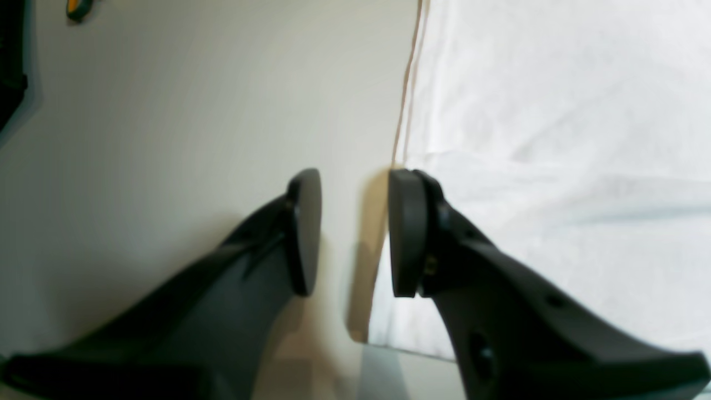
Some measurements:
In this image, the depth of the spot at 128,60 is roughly 31.0 cm.
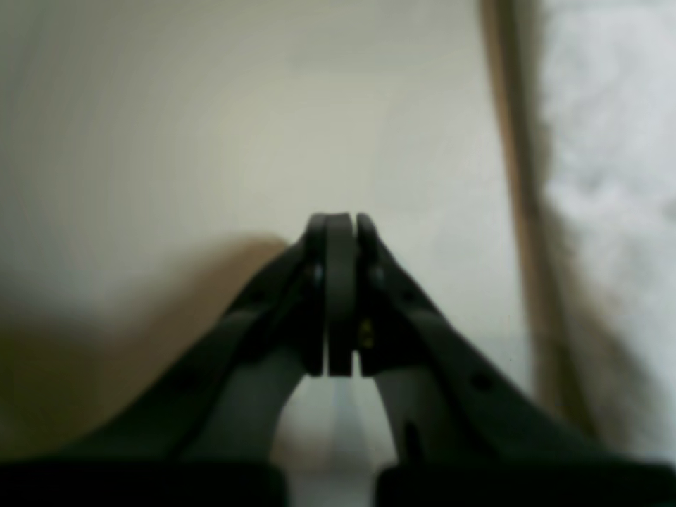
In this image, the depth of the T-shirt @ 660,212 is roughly 13.0 cm.
